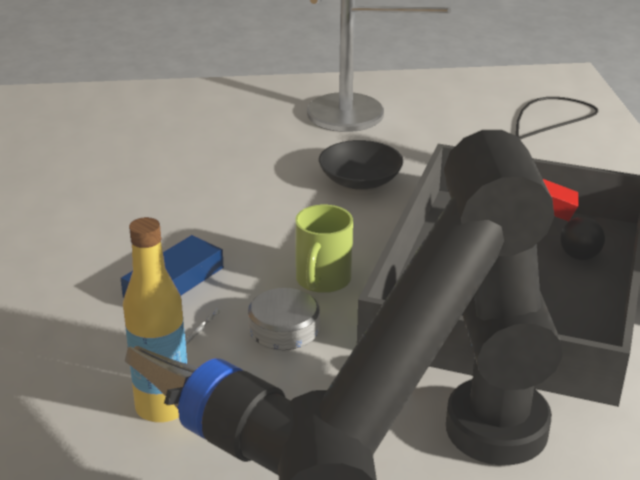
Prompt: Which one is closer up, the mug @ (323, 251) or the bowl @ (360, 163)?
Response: the mug

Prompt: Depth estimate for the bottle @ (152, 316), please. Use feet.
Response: approximately 3.4 ft

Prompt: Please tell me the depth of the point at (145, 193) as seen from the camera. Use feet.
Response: approximately 5.0 ft

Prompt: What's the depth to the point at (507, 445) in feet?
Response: approximately 3.5 ft

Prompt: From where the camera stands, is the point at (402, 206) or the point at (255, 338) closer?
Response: the point at (255, 338)

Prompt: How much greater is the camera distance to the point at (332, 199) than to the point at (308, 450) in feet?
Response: approximately 2.2 ft

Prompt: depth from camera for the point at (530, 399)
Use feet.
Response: approximately 3.5 ft

